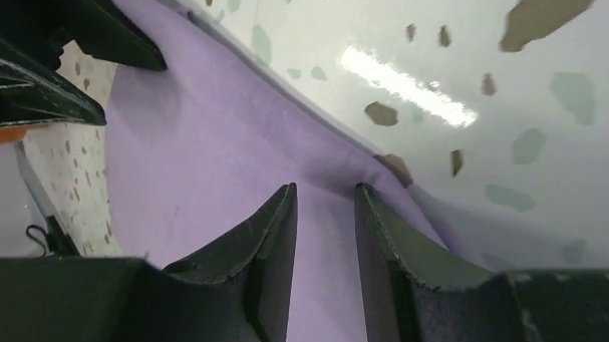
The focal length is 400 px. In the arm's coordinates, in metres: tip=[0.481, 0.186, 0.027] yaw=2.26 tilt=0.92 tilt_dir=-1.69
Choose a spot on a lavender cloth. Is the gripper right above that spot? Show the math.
Lavender cloth: at (206, 139)
Spot straight below the gripper: (350, 183)
Offset right in the picture ≈ -0.109 m
Offset up in the picture ≈ 0.000 m
Picture right, in the arm's axes = (cos(yaw), sin(yaw)) = (cos(2.26), sin(2.26)) = (-0.636, 0.772)
Picture up, in the arm's axes = (-sin(yaw), cos(yaw)) = (-0.772, -0.636)
Move = offset right × picture right + offset up × picture up = -0.109 × (-0.636, 0.772) + 0.000 × (-0.772, -0.636) = (0.069, -0.084) m
Target = tip + move = (0.481, 0.186) + (0.069, -0.084) = (0.550, 0.102) m
Length of the move = √(0.069² + (-0.084)²) = 0.109 m
Lined up (within 0.02 m)? 0.109 ≥ 0.02, so no
